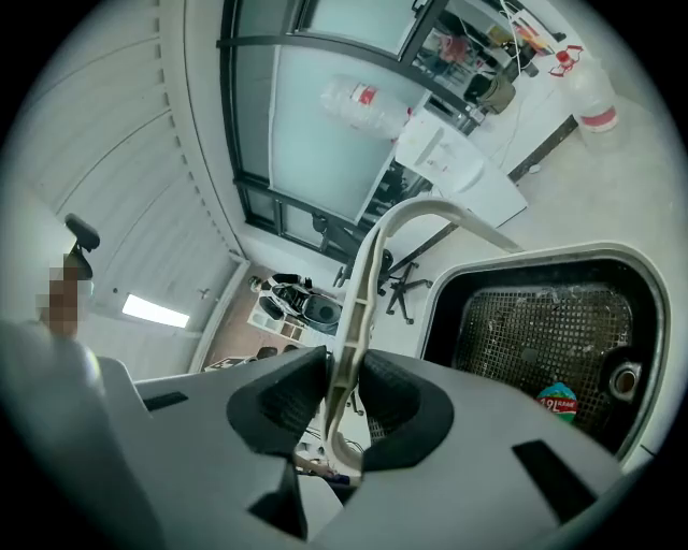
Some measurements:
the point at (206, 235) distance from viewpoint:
2.12 m
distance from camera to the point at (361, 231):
2.11 m
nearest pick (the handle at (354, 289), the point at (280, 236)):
the handle at (354, 289)
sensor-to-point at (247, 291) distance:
3.12 m
